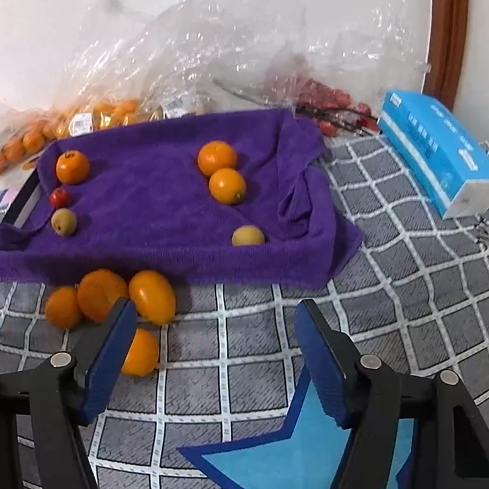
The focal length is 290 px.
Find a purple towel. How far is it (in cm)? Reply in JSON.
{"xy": [145, 211], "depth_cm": 28.0}
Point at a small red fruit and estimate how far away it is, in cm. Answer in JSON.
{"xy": [59, 198], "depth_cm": 29.3}
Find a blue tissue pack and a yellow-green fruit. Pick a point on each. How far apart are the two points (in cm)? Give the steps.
Blue tissue pack: at (441, 153), depth ≈ 20.4 cm
Yellow-green fruit: at (248, 234), depth ≈ 21.9 cm
Gap in the image plane ≈ 20.1 cm
Depth gap = 21.9 − 20.4 = 1.5 cm
Straight-line distance = √(gap in the image plane² + depth gap²) = √(20.1² + 1.5²) = 20.2 cm
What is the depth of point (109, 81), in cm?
38.0
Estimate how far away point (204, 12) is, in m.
0.325
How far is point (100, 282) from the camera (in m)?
0.200
